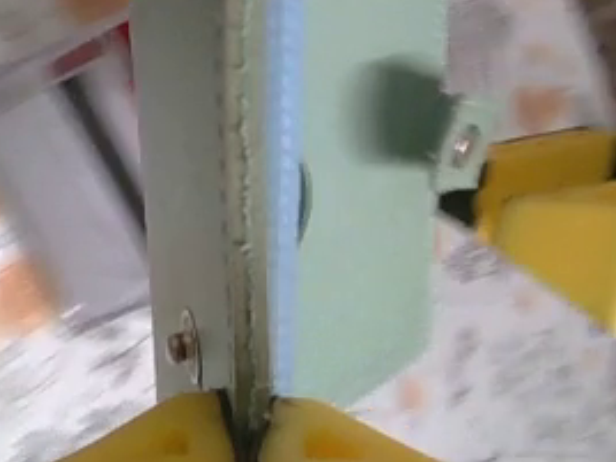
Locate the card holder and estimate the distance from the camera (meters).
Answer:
(371,164), 0.187 meters

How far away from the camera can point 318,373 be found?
18.6cm

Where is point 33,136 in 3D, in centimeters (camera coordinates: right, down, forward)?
(-10.3, -3.5, 32.7)

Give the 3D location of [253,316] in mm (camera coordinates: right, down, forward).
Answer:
(-5, 8, 87)

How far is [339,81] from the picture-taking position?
0.567 ft

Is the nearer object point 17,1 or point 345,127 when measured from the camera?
point 345,127

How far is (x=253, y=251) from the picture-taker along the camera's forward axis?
0.087 meters

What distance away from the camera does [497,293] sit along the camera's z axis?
1.908ft

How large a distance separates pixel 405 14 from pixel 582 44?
2.000 ft

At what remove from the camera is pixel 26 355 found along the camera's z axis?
1.114 feet

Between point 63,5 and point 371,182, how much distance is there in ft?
0.788

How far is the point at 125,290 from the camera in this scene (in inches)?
13.54

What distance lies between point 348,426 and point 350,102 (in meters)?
0.101

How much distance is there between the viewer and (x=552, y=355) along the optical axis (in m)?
0.615

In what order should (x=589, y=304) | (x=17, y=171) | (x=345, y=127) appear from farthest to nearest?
(x=17, y=171)
(x=589, y=304)
(x=345, y=127)

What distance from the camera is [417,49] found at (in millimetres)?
192

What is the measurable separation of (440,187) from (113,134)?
0.537 ft

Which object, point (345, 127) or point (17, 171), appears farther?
point (17, 171)
